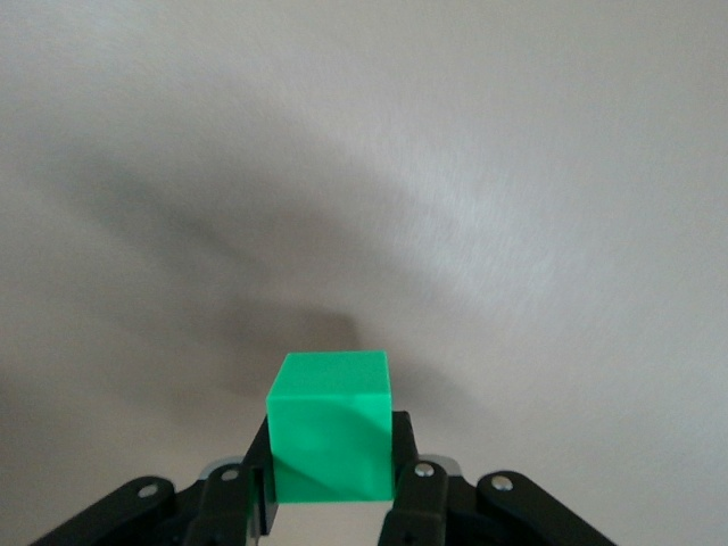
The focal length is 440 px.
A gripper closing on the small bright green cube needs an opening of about 3.4 cm.
